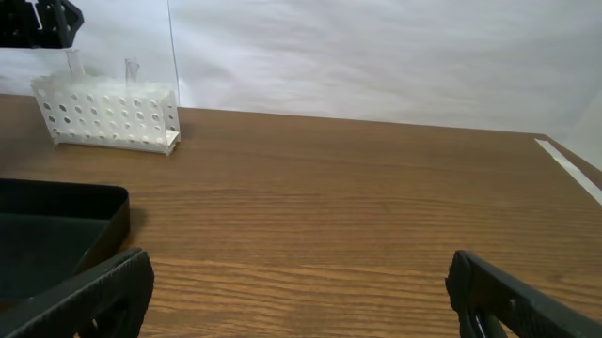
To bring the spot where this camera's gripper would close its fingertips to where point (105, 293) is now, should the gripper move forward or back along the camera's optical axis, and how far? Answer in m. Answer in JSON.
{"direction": "back", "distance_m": 0.022}

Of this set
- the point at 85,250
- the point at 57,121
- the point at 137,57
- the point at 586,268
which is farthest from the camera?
the point at 137,57

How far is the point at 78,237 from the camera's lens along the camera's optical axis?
31.6 centimetres

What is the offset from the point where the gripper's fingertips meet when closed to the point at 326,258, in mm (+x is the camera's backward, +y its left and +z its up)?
(-223, -28, -60)

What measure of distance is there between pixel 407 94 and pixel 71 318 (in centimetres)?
64.3

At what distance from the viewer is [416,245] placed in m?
0.349

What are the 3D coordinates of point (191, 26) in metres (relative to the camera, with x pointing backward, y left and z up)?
(-0.532, 0.188, 0.253)

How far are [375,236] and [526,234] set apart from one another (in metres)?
0.197

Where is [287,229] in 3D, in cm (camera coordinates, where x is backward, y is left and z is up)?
(-35.2, 1.4, -6.6)

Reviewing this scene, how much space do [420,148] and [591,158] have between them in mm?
415

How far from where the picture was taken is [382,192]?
17.07 inches

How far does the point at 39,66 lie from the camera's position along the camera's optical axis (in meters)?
0.567

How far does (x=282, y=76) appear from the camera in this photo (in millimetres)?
588

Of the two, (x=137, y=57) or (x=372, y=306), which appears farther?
(x=137, y=57)

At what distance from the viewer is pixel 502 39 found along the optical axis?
0.568m

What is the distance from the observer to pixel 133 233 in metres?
0.327

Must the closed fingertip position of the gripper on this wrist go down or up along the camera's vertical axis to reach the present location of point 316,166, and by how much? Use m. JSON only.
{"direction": "up", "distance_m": 0.039}

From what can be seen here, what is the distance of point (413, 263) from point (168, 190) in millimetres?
306

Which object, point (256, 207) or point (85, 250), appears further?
point (256, 207)

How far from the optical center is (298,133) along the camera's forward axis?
56.8cm

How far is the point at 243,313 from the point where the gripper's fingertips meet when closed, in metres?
0.192

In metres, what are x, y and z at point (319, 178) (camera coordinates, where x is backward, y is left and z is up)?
(-0.448, -0.029, -0.010)

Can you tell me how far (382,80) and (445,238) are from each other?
0.354m

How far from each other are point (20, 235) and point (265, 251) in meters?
0.250

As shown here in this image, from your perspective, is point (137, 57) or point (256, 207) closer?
point (256, 207)

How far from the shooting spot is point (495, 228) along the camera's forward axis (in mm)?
386

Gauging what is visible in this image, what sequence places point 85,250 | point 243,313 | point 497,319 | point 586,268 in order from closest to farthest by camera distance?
point 497,319 → point 243,313 → point 85,250 → point 586,268
